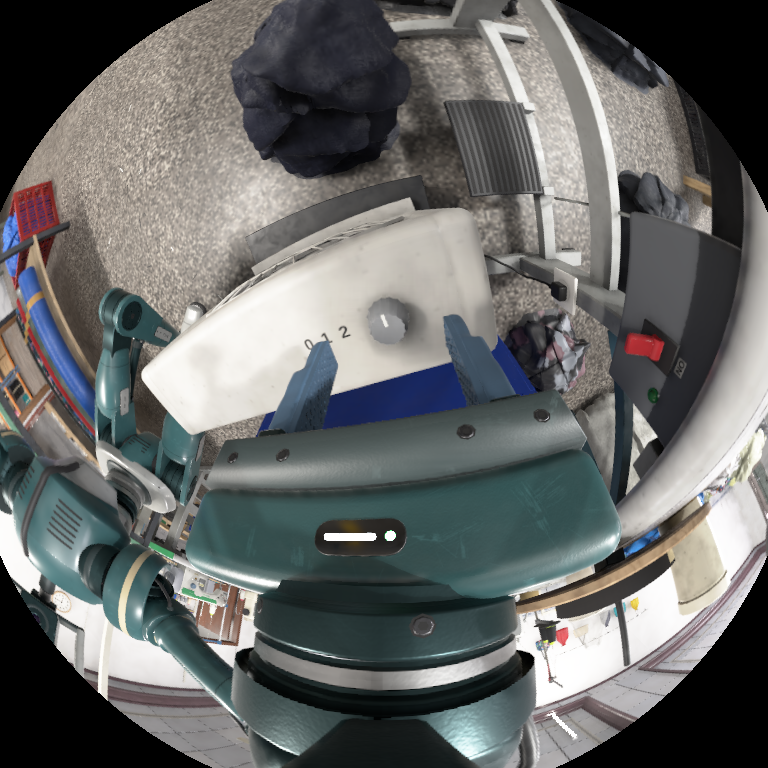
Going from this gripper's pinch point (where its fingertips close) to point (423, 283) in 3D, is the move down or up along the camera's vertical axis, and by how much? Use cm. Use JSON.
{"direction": "up", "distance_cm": 4.2}

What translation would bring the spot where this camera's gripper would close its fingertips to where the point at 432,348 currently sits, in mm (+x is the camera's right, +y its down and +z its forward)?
(35, -2, 42)

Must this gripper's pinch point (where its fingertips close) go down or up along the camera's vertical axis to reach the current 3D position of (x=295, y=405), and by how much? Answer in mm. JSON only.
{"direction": "down", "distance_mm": 35}

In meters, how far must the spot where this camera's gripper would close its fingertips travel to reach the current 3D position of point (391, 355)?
0.047

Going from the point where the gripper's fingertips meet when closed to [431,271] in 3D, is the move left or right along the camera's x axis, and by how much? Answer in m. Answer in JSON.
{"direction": "right", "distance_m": 0.029}

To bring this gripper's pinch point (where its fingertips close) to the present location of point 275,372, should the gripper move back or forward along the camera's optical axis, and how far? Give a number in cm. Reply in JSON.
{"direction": "forward", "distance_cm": 5.9}

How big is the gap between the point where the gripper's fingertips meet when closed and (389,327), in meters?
0.014

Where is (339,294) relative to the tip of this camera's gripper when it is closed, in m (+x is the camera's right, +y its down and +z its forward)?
(-0.033, -0.037, 0.016)

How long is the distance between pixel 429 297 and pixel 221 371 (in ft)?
0.650

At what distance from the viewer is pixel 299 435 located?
72 millimetres

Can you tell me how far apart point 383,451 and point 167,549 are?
191.5 cm

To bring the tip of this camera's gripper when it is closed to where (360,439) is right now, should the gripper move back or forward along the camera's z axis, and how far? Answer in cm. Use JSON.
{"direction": "back", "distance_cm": 8.5}

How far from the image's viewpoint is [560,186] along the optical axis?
1.575 ft

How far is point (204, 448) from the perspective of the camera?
1343mm

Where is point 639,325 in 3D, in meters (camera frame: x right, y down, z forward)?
(0.220, -0.050, 0.134)

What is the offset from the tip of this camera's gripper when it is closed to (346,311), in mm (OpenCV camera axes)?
(-29, -26, 24)

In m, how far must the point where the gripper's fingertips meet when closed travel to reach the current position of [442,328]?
0.054

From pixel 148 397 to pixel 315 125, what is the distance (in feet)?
5.374

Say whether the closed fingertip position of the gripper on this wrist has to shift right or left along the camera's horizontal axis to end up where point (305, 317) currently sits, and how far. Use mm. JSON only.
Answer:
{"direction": "left", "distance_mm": 60}

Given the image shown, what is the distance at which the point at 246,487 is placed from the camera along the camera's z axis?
61 mm
